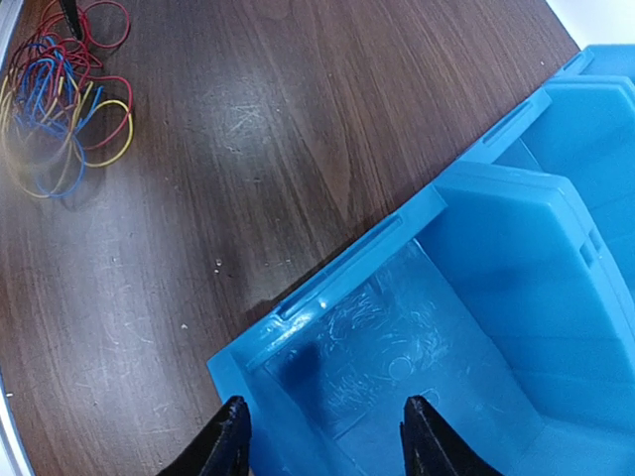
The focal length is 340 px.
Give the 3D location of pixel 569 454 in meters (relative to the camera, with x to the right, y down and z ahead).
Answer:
(0.174, 0.155, 0.157)

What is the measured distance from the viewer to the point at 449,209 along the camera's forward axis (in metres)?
0.172

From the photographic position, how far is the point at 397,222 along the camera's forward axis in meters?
0.163

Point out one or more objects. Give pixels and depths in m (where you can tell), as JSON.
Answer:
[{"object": "blue bin", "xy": [516, 259], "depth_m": 0.151}, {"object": "cables", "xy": [65, 94]}]

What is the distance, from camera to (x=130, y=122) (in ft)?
0.651

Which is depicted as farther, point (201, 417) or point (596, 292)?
point (201, 417)

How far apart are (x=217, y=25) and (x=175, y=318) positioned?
227mm

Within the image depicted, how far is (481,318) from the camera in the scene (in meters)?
0.207

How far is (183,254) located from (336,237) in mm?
96

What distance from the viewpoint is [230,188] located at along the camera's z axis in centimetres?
20.5

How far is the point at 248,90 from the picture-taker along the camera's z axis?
22.2cm

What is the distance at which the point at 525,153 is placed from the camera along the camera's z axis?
25.6 centimetres

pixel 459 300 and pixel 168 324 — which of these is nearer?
pixel 168 324

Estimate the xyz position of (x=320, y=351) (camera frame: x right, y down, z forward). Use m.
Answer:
(-0.001, 0.069, 0.192)

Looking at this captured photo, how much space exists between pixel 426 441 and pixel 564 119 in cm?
25.9

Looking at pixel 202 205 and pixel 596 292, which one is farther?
pixel 202 205

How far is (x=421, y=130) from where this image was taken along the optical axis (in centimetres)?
24.2

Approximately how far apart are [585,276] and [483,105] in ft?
0.658
